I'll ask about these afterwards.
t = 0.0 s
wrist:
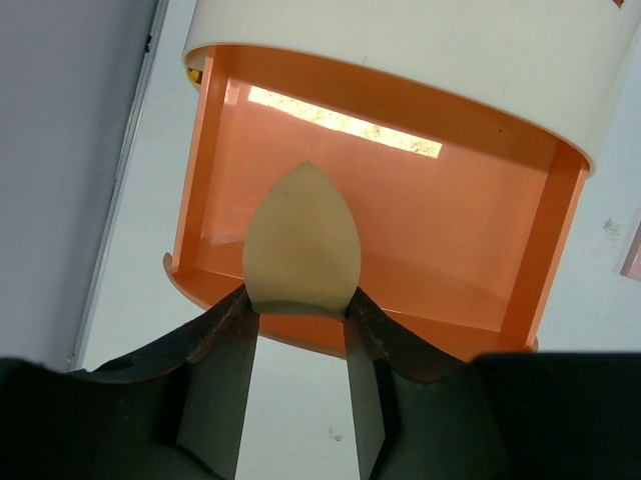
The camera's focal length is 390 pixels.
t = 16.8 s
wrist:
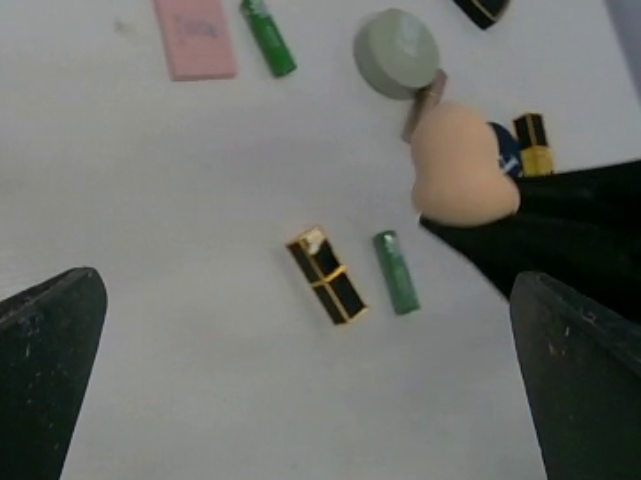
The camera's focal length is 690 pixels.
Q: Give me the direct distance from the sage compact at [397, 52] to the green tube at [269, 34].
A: About 0.118m apart.
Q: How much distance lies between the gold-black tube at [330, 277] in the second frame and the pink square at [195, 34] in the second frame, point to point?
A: approx 0.208m
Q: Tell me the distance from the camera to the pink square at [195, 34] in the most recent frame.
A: The camera is 0.515m from the pink square at [195, 34] in the most recent frame.
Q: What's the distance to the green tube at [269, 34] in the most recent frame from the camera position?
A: That's 0.542m.
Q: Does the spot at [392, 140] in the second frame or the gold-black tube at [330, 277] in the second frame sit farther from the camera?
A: The spot at [392, 140] in the second frame, it's more distant.
